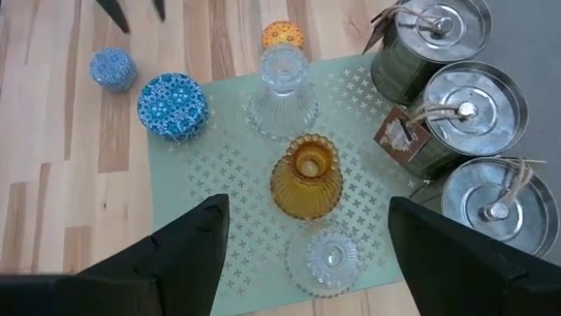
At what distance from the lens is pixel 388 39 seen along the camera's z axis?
29.1 cm

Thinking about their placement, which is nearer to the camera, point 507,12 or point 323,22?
point 323,22

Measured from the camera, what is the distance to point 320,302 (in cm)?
43.6

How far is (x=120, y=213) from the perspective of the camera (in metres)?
0.472

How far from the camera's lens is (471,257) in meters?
0.067

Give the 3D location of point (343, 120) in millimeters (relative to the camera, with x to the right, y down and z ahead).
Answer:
(64, -39, 340)

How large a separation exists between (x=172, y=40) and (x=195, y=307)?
0.549 meters

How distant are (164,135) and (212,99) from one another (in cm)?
6.5

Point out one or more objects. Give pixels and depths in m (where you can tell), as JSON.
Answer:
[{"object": "clear glass holder", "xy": [283, 93]}, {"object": "orange holder", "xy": [283, 35], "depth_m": 0.493}]

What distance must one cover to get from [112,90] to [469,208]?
1.640 ft

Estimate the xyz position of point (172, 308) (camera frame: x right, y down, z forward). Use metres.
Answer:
(-0.021, 0.029, 0.064)

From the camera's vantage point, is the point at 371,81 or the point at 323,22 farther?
the point at 323,22

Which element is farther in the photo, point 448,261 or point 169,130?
point 169,130

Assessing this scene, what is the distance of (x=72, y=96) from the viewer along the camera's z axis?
0.528 metres

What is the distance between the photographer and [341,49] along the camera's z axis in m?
0.539

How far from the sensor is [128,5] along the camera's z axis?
1.883 feet

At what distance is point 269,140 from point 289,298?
0.489 ft

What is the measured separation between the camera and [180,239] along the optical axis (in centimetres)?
7.2
